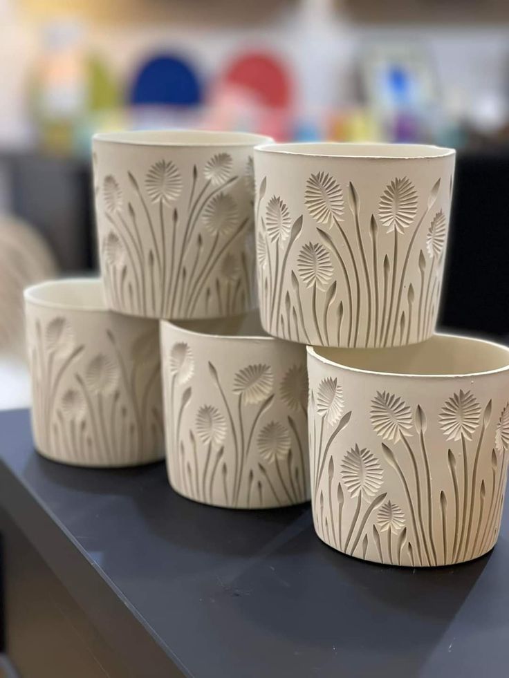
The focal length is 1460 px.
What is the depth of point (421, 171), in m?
0.67
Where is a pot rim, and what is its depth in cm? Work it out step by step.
Location: (353, 147)
Opposite edges: (254, 148), (455, 153)
Size in pixels = sqrt((455 - 254)^2 + (153 - 148)^2) = 201 px
Physical size ≈ 10.0 cm
Distance from the camera = focal length * physical size / size in pixels = 1460 * 10.0 / 201 = 72.6 cm
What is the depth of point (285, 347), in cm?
71.3
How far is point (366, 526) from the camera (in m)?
0.67
